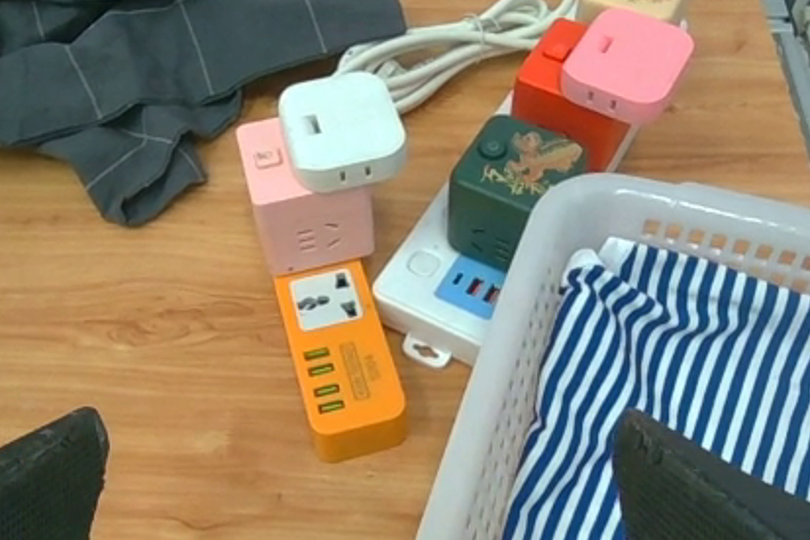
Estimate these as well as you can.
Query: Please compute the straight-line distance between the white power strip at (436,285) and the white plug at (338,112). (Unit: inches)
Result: About 4.1 in.
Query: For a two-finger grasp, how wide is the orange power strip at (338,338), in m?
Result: My estimate is 0.048 m.
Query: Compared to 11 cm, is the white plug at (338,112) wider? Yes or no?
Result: no
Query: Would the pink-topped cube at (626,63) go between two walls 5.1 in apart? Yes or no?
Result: yes
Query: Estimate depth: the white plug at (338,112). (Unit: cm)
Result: Somewhere near 42.2 cm.
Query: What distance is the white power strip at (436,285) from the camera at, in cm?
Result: About 45.5 cm.
